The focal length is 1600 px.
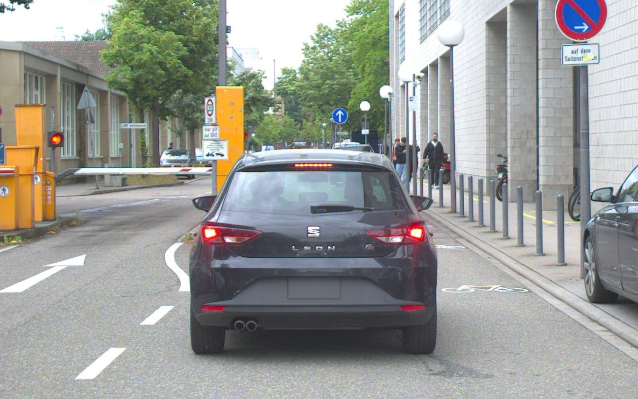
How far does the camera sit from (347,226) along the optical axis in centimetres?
1045

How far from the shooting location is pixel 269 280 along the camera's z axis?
1034cm

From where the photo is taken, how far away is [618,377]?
1051cm

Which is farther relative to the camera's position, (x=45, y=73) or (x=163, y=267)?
(x=45, y=73)

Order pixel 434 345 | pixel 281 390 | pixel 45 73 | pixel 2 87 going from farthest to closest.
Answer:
pixel 45 73 → pixel 2 87 → pixel 434 345 → pixel 281 390

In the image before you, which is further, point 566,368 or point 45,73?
point 45,73

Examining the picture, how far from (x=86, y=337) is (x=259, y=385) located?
291cm

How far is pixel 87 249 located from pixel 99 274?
4566 mm

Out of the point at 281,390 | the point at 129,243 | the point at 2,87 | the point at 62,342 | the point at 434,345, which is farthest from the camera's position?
the point at 2,87

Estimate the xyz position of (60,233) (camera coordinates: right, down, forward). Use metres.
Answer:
(-4.30, 0.56, 26.76)

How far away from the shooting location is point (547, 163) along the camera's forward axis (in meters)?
38.4

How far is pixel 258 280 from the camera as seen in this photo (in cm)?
1037

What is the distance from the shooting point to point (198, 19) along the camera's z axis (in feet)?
222

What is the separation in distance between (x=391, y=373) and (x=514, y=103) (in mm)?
33576

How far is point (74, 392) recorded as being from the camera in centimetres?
991

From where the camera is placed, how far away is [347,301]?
10.4m

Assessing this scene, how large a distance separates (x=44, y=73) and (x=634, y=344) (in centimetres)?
4785

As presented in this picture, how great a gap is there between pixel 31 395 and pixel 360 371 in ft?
7.40

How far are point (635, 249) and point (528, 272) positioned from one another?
620 centimetres

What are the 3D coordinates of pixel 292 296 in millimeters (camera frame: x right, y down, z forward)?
(-170, 622, 10361)

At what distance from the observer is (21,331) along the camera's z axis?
12949mm

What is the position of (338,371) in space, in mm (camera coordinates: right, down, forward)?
(128, 1136, 10666)

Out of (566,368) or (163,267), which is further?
(163,267)
